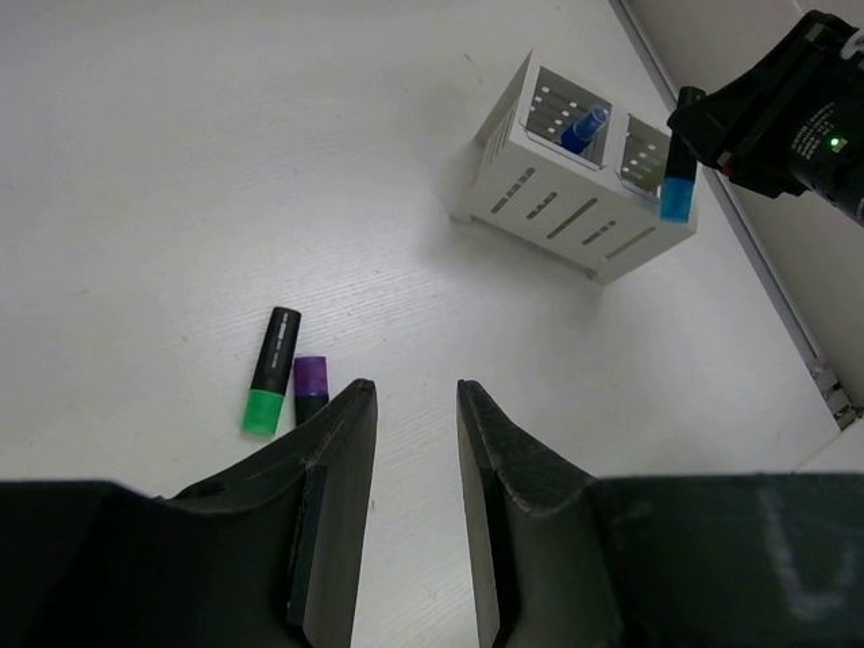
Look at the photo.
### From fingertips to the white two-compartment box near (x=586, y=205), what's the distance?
36.0 cm.

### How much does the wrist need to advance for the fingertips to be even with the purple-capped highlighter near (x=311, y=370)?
16.1 cm.

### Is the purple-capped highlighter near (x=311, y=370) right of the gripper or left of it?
Left.

